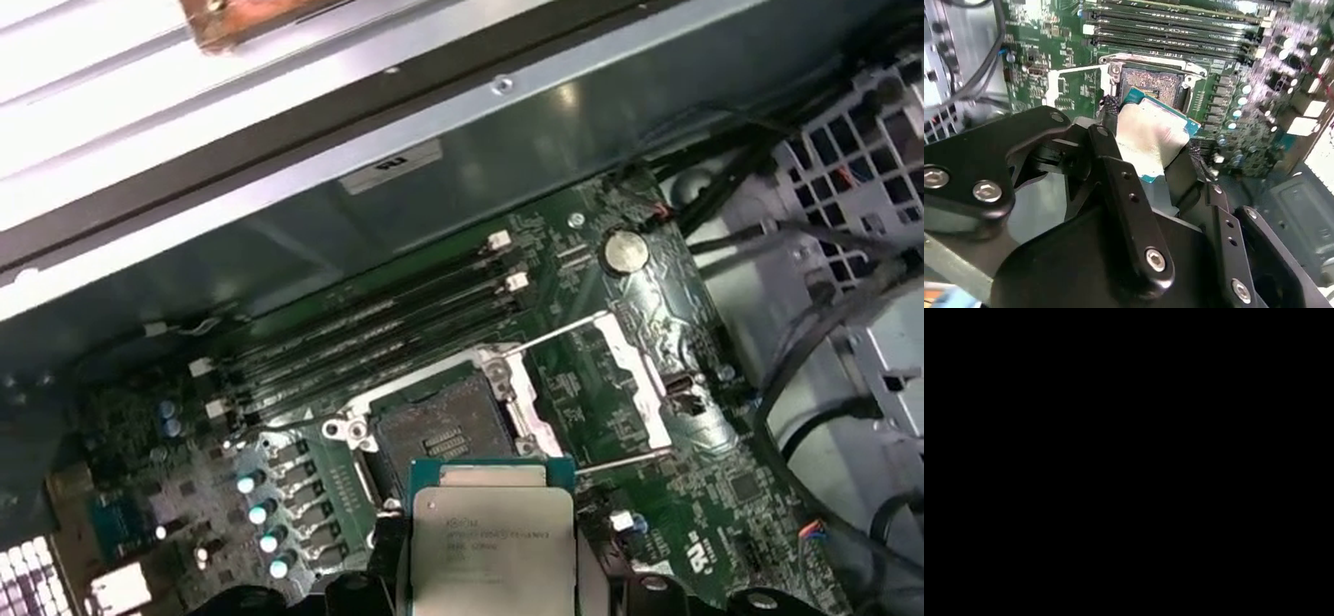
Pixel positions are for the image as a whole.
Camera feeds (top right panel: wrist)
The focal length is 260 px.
**Question:** how about the cpu at (x=1151, y=134), is it farther than 0.07 meters from the camera
**Answer:** Yes.

**Question:** From the camera, how far is point (x=933, y=238)? Use meters. Just the number.
**Answer:** 0.055

**Question:** Does point (x=1027, y=26) appear deeper in the image than point (x=1031, y=106)?
**Answer:** No.

**Question:** Could you estimate how far point (x=1291, y=191) is from the camera? Use meters. Just the number.
**Answer:** 0.245

**Question:** depth of point (x=1046, y=217)
Use meters. Just the number.
**Answer:** 0.234

**Question:** What's the depth to point (x=1062, y=232)? Use meters. Just the number.
**Answer:** 0.065

**Question:** Tell me the distance from the viewpoint to point (x=1008, y=20). Use meters. Just the number.
**Answer:** 0.221

